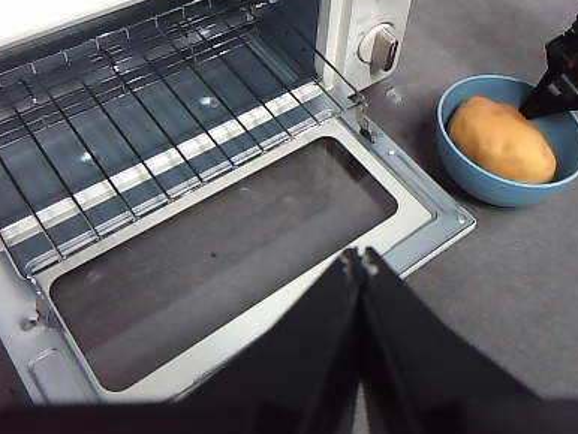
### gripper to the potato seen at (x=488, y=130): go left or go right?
right

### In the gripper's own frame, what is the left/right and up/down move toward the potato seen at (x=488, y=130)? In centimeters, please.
Move 10.2 centimeters right and 11.6 centimeters down.

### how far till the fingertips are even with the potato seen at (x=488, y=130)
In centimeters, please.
39.9 centimeters more.

